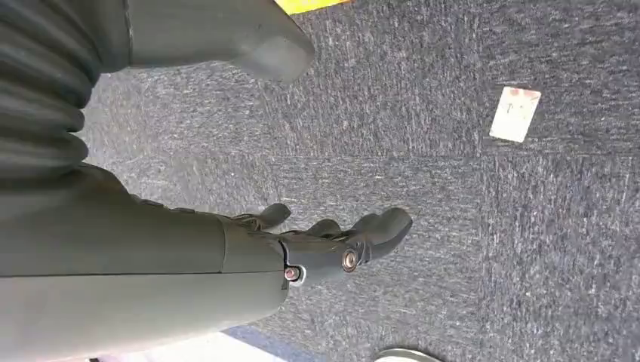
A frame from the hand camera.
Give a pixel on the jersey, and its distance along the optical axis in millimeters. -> Not in view.
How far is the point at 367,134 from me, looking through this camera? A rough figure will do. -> Around 734 millimeters.
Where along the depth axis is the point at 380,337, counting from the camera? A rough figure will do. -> Around 974 millimeters.
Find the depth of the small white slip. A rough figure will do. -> Around 566 millimeters.
